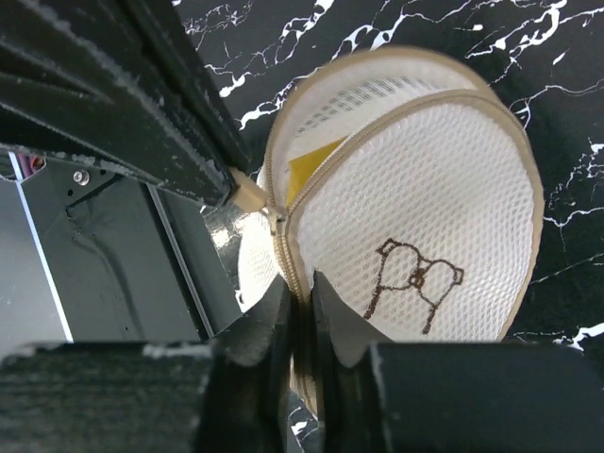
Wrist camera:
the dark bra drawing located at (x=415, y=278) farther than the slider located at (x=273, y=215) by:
5.1 cm
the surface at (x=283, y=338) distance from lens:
9.1 cm
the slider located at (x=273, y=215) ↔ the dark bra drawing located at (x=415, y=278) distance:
8.3 cm
